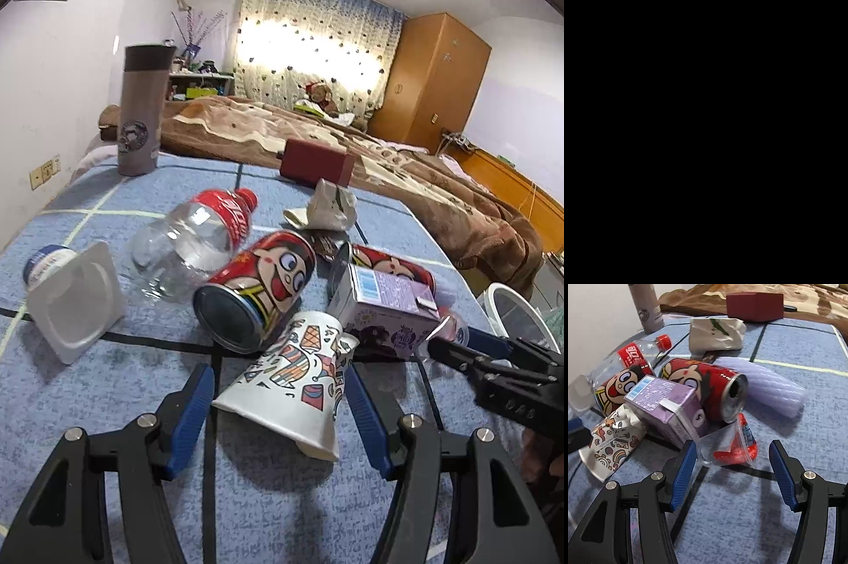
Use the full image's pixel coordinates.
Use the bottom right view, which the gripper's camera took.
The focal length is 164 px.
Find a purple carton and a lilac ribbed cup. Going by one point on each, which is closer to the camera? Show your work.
Purple carton: at (666, 405), depth ~ 11.4 cm
Lilac ribbed cup: at (766, 387), depth ~ 15.1 cm
Compare the depths: 11.4 < 15.1
Answer: purple carton
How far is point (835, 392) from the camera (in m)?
0.168
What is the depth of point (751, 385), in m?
0.159
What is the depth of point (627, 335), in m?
1.040
